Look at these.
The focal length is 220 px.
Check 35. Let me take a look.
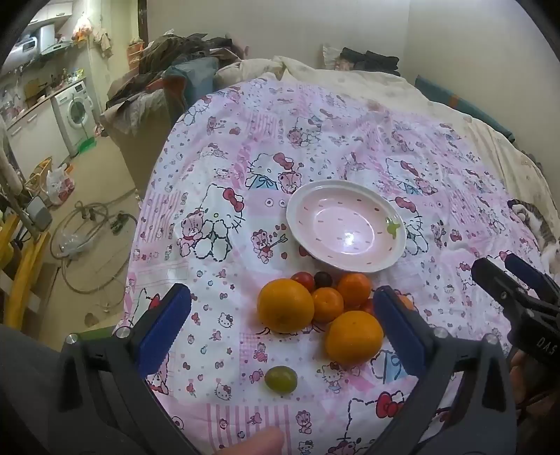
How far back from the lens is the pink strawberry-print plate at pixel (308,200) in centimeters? 36.5 centimetres.
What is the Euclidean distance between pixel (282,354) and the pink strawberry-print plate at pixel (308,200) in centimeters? 24.8 centimetres.
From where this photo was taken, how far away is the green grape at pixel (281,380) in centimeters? 16.7 centimetres.
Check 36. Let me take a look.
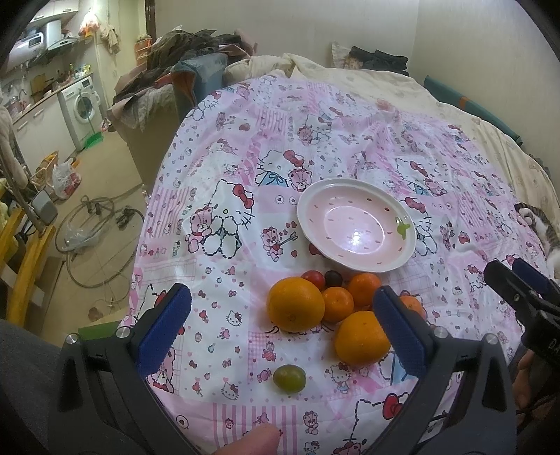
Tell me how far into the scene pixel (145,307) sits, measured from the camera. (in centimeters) 23.8 centimetres.
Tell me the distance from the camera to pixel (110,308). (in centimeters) 63.2 centimetres.
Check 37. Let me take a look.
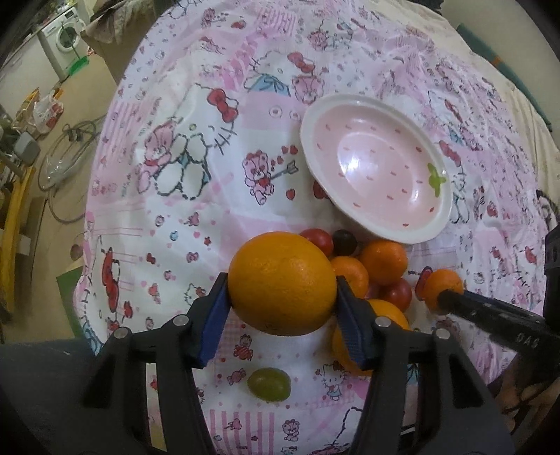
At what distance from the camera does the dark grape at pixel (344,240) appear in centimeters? 17.7 centimetres.
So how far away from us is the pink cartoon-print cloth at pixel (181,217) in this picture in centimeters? 16.2 centimetres.
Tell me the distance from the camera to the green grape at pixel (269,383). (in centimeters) 12.1 centimetres.
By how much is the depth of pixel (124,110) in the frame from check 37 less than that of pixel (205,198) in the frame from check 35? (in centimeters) 12.2 centimetres.
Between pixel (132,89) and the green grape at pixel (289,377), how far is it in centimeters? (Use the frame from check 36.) 102.4 centimetres.
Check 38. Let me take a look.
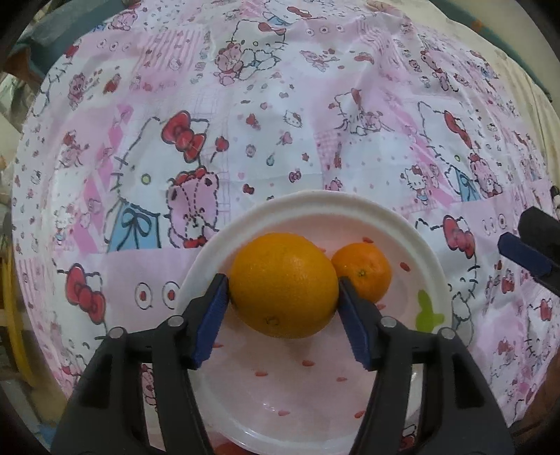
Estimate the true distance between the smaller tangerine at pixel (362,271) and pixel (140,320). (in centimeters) 15.2 centimetres.
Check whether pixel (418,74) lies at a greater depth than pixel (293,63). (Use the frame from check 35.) Yes.
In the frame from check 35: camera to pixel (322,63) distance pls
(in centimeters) 130.4 centimetres.
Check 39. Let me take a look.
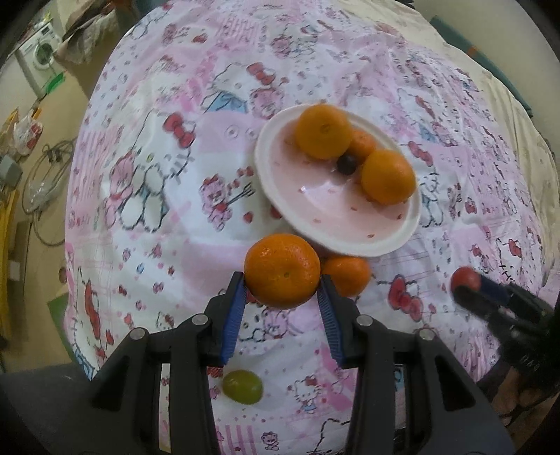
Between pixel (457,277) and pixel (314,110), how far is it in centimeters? 20.9 centimetres.
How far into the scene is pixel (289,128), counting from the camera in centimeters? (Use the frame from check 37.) 20.9 centimetres.
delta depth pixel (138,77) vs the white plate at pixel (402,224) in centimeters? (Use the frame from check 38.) 2.8 centimetres.
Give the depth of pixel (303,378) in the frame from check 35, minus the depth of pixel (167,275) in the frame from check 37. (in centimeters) 3.8 centimetres.
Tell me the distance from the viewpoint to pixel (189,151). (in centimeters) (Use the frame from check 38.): 15.5 centimetres.
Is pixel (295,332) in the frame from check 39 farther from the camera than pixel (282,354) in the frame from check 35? No.
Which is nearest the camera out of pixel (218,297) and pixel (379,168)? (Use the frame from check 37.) Pixel (218,297).
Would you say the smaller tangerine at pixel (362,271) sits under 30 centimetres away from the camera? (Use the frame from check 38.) Yes.
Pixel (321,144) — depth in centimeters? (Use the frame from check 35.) 48.5 centimetres.
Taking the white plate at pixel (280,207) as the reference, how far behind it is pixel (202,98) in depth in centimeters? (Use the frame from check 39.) 4.2 centimetres.
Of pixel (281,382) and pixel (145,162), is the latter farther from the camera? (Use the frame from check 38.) Yes.
